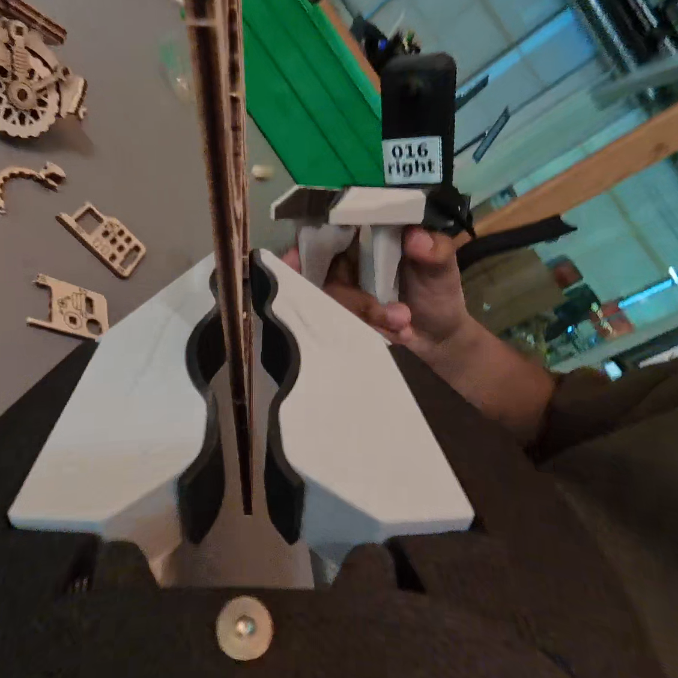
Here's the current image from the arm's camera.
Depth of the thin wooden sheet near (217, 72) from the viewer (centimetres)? 5.0 centimetres
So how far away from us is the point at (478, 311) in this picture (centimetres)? 460.0 centimetres
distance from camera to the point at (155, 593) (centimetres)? 5.3 centimetres
